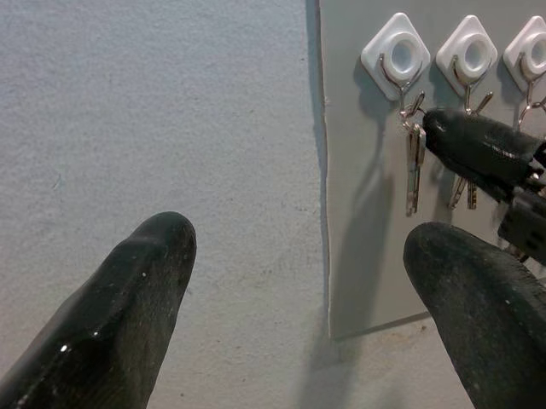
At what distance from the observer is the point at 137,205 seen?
20.0 cm

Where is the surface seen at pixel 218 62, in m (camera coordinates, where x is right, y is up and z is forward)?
(-0.033, 0.081, 0.196)

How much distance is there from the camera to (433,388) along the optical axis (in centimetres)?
32.1

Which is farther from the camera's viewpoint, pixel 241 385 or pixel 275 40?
pixel 241 385

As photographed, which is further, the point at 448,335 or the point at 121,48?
the point at 121,48

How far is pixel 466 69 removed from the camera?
23.7 cm

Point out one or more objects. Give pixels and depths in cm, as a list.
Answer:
- keys (414, 165): 23.7 cm

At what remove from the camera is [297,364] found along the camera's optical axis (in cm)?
26.4

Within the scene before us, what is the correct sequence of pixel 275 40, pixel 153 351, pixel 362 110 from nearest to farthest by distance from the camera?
pixel 153 351 → pixel 275 40 → pixel 362 110

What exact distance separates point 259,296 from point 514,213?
158 millimetres

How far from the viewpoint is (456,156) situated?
0.622 feet

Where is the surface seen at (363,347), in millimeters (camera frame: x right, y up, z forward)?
(71, -117, 282)

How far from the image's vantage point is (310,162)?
22.8cm

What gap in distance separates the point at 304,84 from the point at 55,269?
18.2cm

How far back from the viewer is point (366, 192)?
24.5 cm

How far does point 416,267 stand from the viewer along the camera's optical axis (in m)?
0.096

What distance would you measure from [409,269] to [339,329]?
0.609 ft

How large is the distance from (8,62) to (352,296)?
25.3 centimetres
